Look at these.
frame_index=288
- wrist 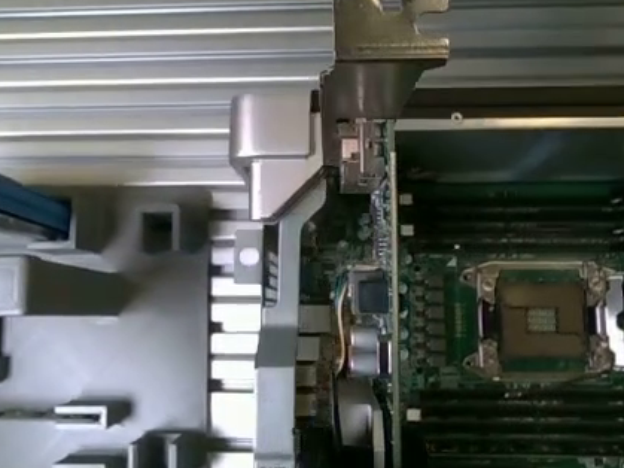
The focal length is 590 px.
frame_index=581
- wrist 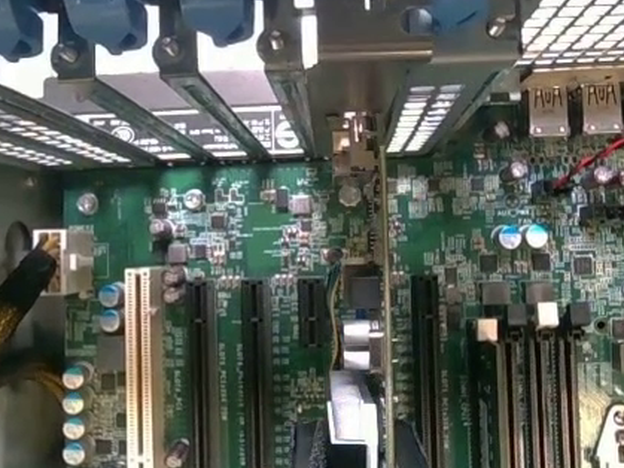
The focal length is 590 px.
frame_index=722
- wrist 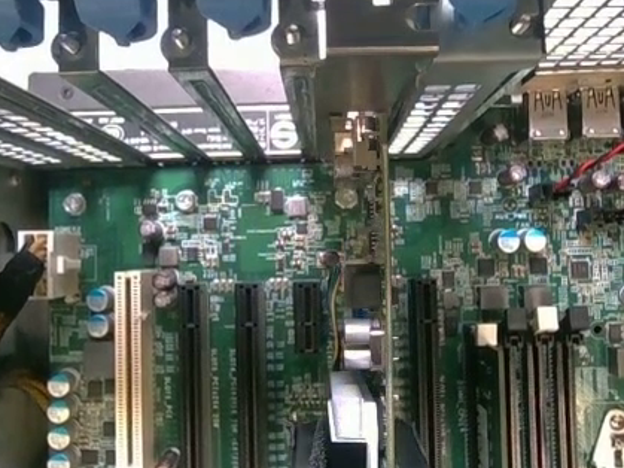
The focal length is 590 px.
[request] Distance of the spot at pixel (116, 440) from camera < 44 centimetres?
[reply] Yes.
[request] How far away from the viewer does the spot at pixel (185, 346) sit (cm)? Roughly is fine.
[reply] 21
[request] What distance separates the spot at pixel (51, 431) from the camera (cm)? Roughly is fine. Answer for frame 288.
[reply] 40
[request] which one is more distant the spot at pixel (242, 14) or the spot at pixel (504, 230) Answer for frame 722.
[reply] spot at pixel (504, 230)
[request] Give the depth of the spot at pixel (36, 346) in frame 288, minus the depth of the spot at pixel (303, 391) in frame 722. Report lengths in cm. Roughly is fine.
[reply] 20
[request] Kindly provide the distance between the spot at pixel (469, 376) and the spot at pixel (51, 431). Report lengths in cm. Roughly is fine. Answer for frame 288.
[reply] 29
